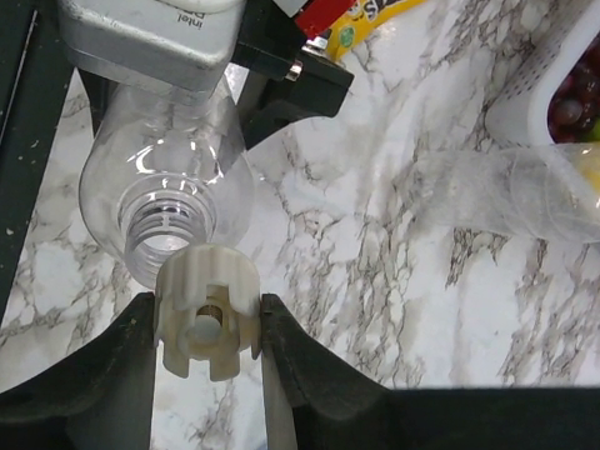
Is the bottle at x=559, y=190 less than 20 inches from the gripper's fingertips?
Yes
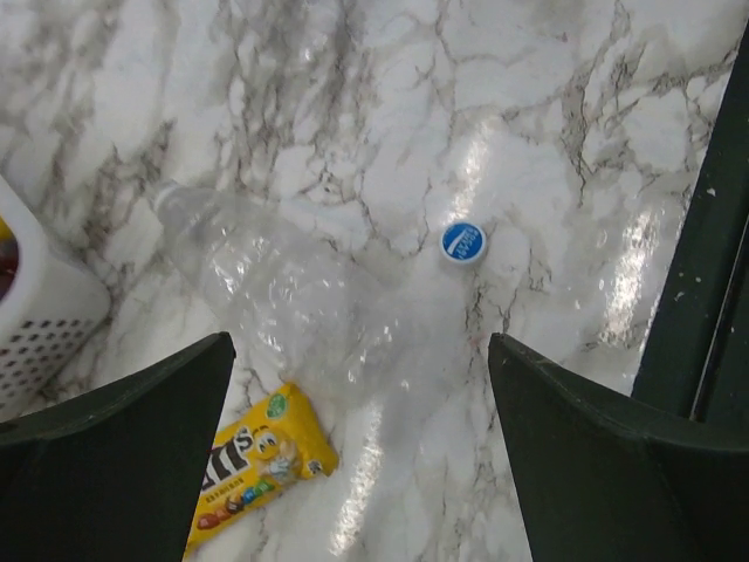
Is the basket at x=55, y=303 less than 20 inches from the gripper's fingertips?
Yes
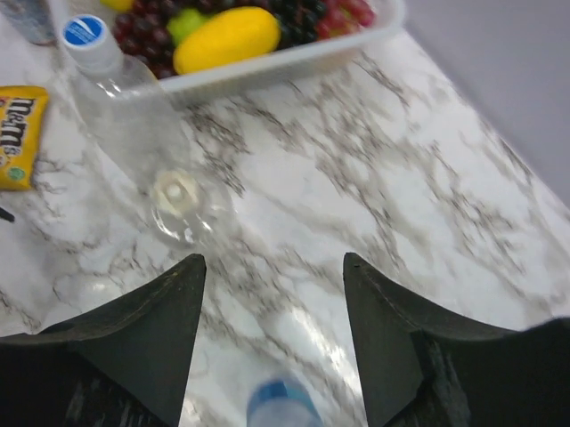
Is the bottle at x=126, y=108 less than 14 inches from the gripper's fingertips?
Yes
